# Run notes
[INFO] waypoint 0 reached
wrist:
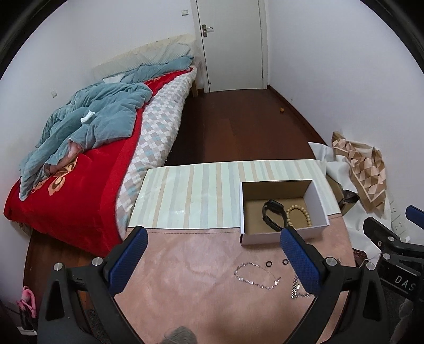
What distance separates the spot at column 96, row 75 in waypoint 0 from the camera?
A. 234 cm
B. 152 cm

B. 152 cm

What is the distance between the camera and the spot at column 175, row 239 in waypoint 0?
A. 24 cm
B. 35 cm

B. 35 cm

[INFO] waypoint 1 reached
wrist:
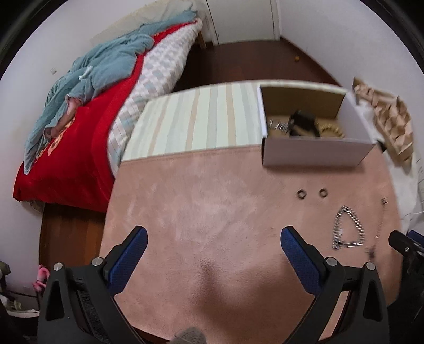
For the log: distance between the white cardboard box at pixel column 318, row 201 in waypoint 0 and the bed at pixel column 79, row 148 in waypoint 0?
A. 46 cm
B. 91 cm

B. 91 cm

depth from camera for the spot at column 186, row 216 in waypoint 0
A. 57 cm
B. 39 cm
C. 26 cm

B. 39 cm

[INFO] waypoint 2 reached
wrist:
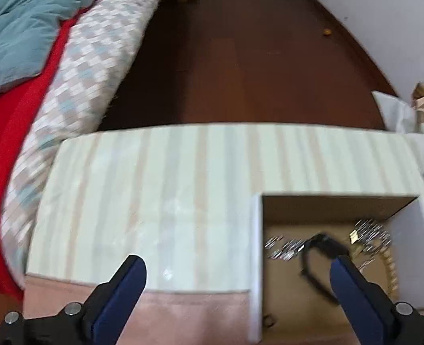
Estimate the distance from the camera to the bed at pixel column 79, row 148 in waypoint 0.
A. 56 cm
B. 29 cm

A. 56 cm

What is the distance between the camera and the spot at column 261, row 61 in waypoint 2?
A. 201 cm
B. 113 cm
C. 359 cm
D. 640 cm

B. 113 cm

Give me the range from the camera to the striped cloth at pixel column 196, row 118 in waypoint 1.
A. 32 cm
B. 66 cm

A. 32 cm

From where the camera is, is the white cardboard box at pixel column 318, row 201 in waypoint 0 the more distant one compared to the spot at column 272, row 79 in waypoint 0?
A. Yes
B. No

B. No

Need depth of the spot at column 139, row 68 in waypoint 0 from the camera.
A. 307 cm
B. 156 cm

B. 156 cm

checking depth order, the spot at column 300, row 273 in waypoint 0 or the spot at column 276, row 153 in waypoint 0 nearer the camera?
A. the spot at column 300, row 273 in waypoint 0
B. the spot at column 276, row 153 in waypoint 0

A. the spot at column 300, row 273 in waypoint 0

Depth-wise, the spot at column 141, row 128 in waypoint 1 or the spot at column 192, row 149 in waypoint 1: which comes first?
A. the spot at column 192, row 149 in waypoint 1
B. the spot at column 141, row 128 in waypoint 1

A. the spot at column 192, row 149 in waypoint 1

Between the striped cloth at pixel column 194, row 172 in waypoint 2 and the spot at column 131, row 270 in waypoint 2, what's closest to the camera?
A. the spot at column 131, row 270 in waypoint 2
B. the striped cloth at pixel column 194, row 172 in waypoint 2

A. the spot at column 131, row 270 in waypoint 2

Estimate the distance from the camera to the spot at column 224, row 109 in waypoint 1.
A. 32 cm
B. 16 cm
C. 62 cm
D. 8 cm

A. 32 cm

